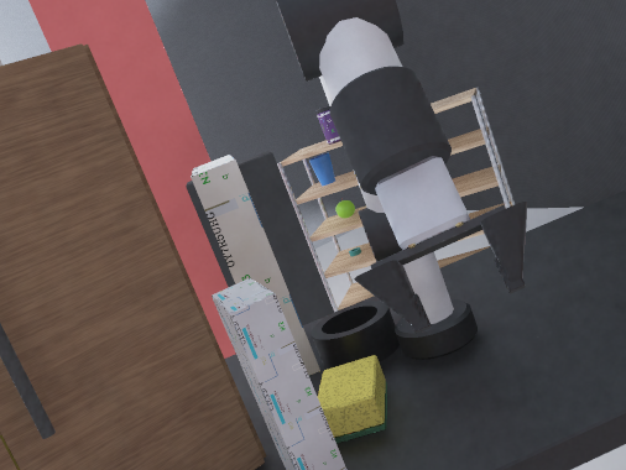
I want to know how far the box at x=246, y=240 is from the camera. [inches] 33
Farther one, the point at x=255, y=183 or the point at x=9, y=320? point at x=255, y=183
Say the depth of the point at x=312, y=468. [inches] 23
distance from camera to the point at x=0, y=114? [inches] 22
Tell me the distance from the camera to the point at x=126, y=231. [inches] 24
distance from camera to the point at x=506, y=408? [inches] 25
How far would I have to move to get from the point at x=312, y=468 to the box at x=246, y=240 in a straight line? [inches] 13
